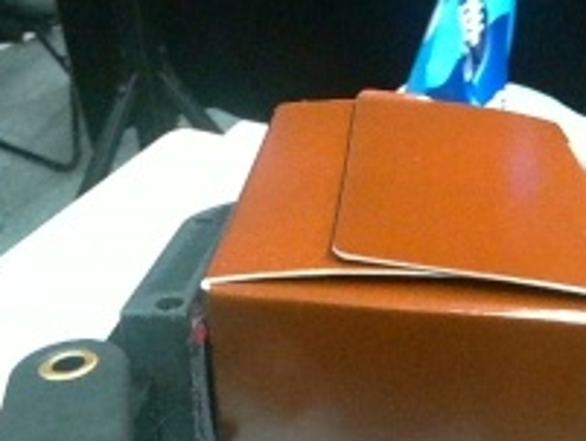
Operator: Can you tell how far the blue pouch near x=473, y=13 is from the camera? Measure in mm.
Robot: 310
Operator: how far apart the carton near x=430, y=319 and the blue pouch near x=473, y=13
Measure in mm.
Robot: 278
Operator: What's the distance between the surface at x=543, y=360 and the surface at x=30, y=7? Measure in mm.
Robot: 1689
Operator: Find the distance between the surface at x=543, y=360 and the camera. Measure in mm.
Robot: 68
Operator: The surface at x=30, y=7 is further than the surface at x=497, y=65 by how much? Measure in mm.
Robot: 1188
Operator: the depth at the surface at x=263, y=270? Measure in mm.
Robot: 71
Operator: If I'm looking through this camera, how far away is the carton near x=430, y=319? Measure in mm.
Robot: 67
